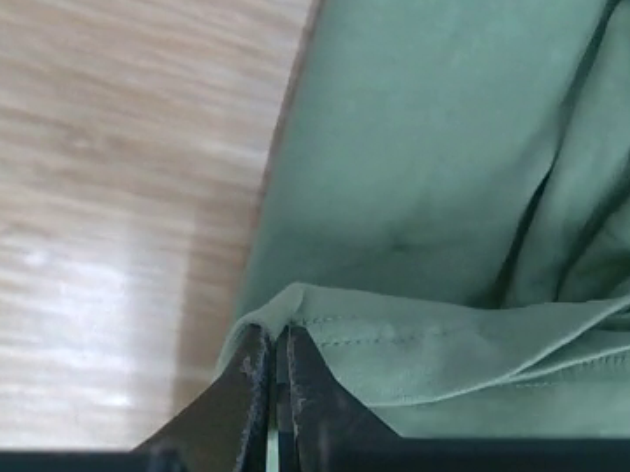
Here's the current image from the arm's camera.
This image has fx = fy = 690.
[request] Tell me the distance between the camera and the surface at column 209, row 268. In cm, please.
[reply] Judging by eye, the surface at column 209, row 268 is 19.1 cm from the camera.
[request] Calculate the distance from the surface at column 209, row 268 to the surface at column 287, row 81. In cm, please.
[reply] The distance of the surface at column 209, row 268 from the surface at column 287, row 81 is about 5.6 cm.
[request] the depth at the surface at column 181, row 278? In cm, please.
[reply] Seen from the camera, the surface at column 181, row 278 lies at a depth of 19.0 cm.
[request] From where this photo was taken, how far away is the surface at column 287, row 81? In cm, please.
[reply] Seen from the camera, the surface at column 287, row 81 lies at a depth of 17.8 cm.
[request] Estimate how far from the lens the surface at column 28, row 275 is. In cm, please.
[reply] The surface at column 28, row 275 lies at roughly 17.7 cm from the camera.
[request] Along the viewing direction, how far away is the surface at column 224, row 62? In cm, please.
[reply] The depth at the surface at column 224, row 62 is 17.1 cm.
[request] Could you tell me how far apart the surface at column 224, row 62 and the surface at column 181, row 278 really are? In cm, please.
[reply] The actual distance between the surface at column 224, row 62 and the surface at column 181, row 278 is close to 6.0 cm.
[request] What's the camera depth reading for the surface at column 319, row 144? In cm, please.
[reply] Looking through the camera, the surface at column 319, row 144 is about 18.2 cm away.
